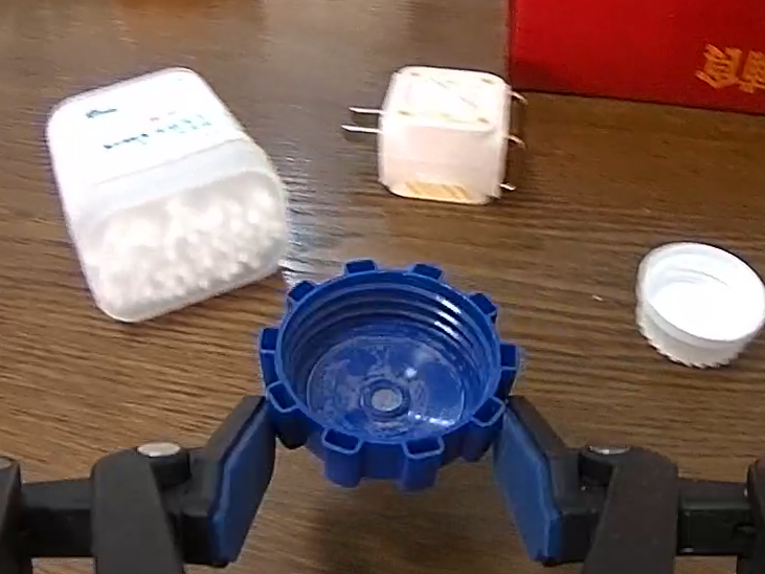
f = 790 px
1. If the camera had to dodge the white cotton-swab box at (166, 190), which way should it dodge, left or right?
right
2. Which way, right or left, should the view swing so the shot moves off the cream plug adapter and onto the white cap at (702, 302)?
right
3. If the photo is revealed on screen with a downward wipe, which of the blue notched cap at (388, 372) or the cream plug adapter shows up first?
the cream plug adapter
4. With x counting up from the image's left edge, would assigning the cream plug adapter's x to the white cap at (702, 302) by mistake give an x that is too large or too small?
too small
